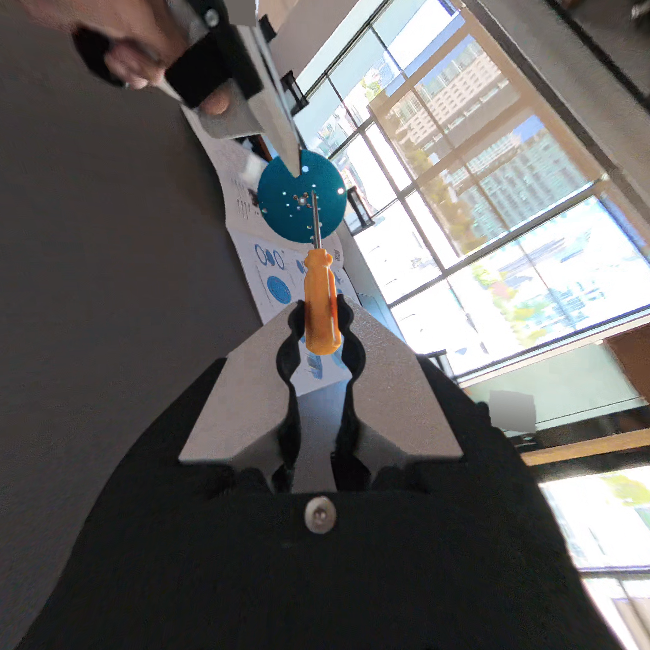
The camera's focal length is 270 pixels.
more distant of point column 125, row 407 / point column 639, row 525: point column 639, row 525
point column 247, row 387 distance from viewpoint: 82 mm
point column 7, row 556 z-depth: 103 mm
